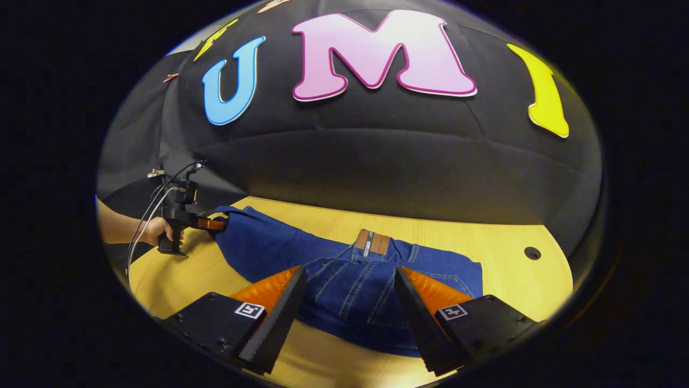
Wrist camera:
The distance between the lens and the point at <342, 95> is 11.3 inches.
The point at <335, 101> lies at a distance from the point at <329, 220> of about 12.9 inches.
The picture puts the point at <471, 111> at a depth of 8.8 inches.
Between the point at <335, 101> and the point at <220, 104>, the one closer to the camera is the point at <335, 101>.
The point at <329, 220> lies at roughly 17.8 inches from the camera.
The range from the camera to the point at <320, 179> is 17.4 inches.
From the viewpoint of this photo, the point at <463, 213> is 14.1 inches away.
In the real scene, the point at <220, 104> and the point at <320, 179> are separated by 17.2 inches, point to point.
